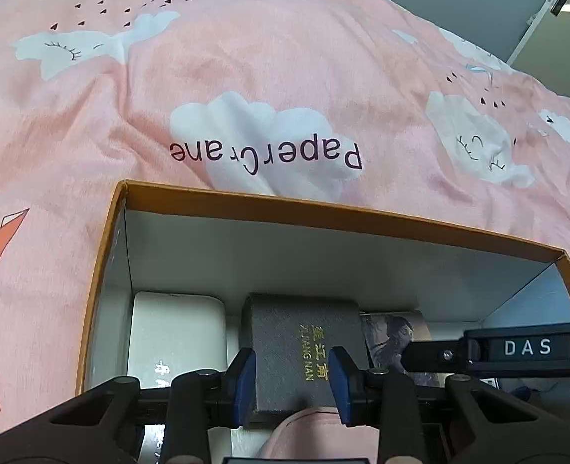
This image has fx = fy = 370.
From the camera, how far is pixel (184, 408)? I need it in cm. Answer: Looks like 7.7 cm.
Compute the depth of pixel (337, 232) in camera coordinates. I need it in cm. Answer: I'd estimate 18.6 cm.
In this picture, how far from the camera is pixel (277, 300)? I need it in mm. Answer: It's 226 mm away.
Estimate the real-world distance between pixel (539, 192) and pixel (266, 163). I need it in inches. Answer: Approximately 16.3 in.
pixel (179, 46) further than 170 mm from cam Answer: Yes.
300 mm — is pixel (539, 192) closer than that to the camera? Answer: No.
